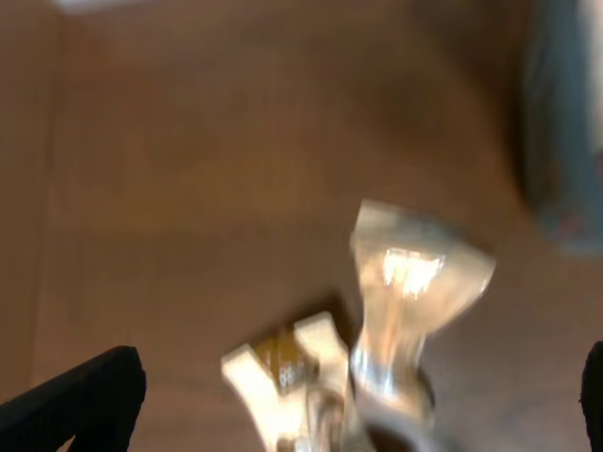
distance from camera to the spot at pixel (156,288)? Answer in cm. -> 53.6 cm
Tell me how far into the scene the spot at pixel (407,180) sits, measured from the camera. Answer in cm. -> 45.6 cm
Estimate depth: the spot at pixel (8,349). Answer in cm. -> 55.8 cm
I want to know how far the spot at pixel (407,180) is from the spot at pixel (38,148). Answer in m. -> 0.521 m
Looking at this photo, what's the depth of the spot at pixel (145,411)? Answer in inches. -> 20.4 in
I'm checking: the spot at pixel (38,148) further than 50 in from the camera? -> no
